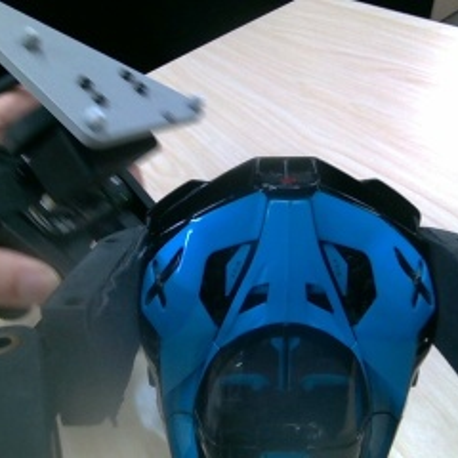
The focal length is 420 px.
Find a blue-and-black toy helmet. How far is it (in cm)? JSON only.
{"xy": [287, 294], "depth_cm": 7.4}
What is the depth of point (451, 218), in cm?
28.0
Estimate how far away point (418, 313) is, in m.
0.078
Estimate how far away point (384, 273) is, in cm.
7.6
